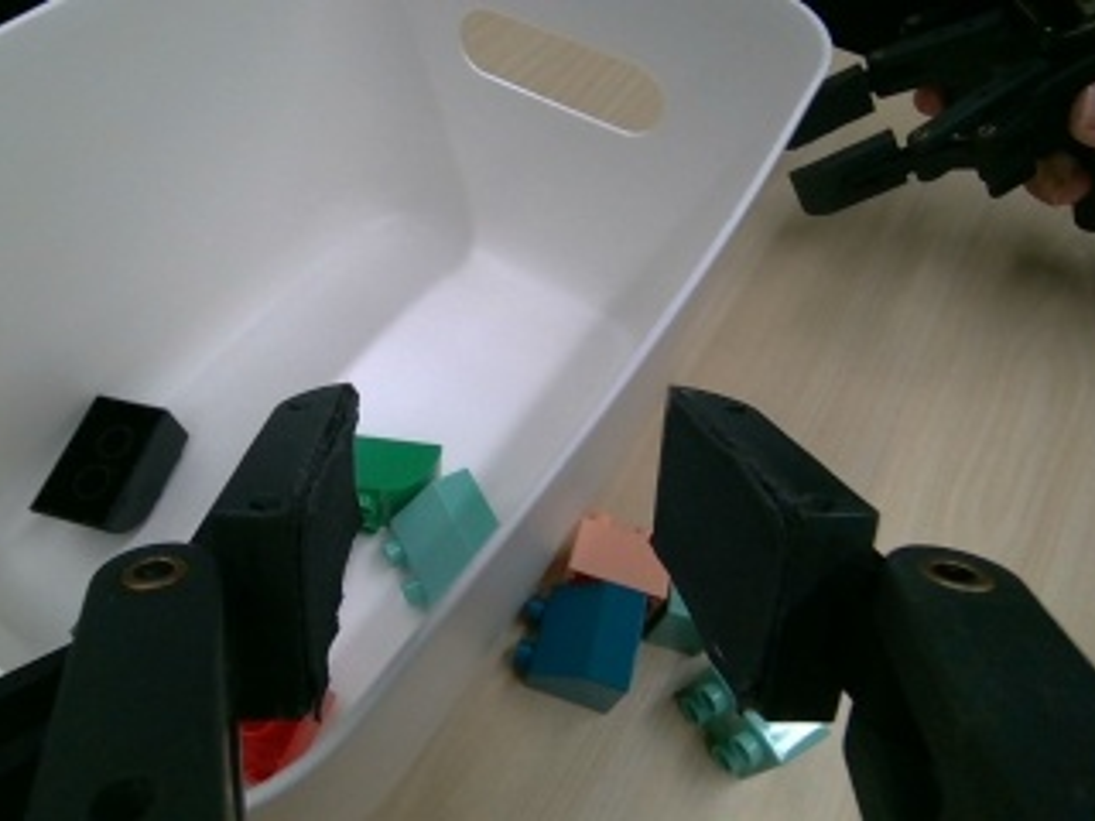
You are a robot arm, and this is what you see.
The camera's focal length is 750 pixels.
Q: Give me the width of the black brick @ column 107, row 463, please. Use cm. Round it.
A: About 4 cm across.
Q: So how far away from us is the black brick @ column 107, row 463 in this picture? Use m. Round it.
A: 0.26 m or so.
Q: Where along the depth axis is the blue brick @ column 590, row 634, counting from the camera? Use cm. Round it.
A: Roughly 23 cm.
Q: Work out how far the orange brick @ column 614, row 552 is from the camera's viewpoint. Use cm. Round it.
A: 24 cm.
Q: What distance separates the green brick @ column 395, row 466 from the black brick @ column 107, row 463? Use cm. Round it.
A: 10 cm
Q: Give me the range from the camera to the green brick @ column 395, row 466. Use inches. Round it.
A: Close to 10 in.
